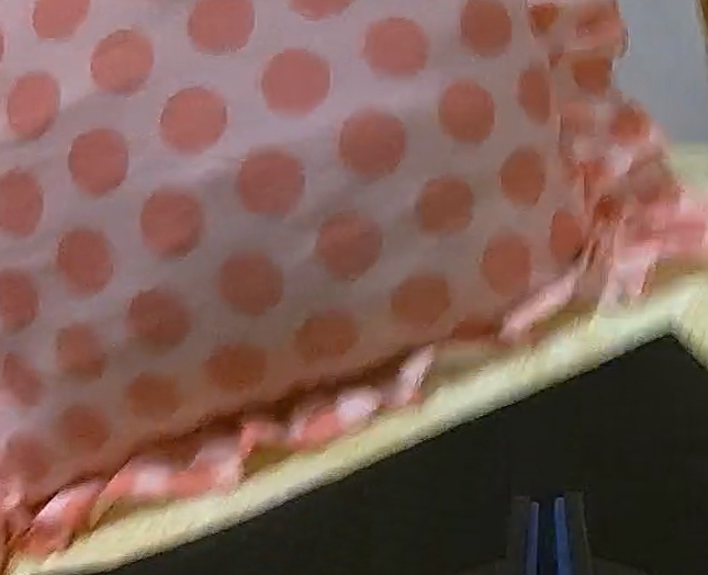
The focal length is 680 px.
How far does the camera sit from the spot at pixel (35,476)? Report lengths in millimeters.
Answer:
~324 millimeters.
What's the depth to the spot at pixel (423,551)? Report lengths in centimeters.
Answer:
~21.9 centimeters.
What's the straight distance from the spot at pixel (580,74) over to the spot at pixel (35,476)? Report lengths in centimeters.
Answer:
~36.9 centimeters.
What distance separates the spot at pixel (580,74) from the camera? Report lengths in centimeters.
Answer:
~35.6 centimeters.
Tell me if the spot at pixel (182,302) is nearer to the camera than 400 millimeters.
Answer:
Yes.
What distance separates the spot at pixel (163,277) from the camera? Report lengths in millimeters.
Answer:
~286 millimeters.
